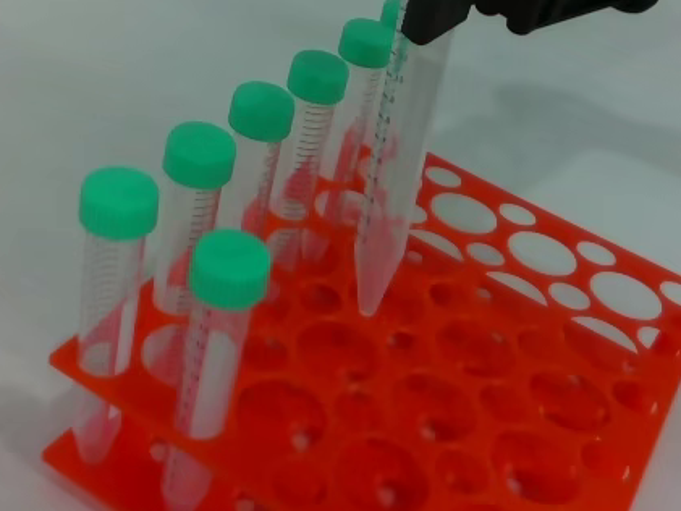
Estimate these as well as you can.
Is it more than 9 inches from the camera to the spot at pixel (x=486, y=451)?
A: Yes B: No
A
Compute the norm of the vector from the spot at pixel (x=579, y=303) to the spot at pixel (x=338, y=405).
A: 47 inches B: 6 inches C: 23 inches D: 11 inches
B
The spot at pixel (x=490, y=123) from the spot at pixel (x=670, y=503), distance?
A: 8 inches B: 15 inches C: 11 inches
C
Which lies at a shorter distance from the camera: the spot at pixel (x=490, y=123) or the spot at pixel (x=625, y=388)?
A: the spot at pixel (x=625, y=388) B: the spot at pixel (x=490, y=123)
A
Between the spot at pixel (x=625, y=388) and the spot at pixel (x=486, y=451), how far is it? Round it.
3 inches
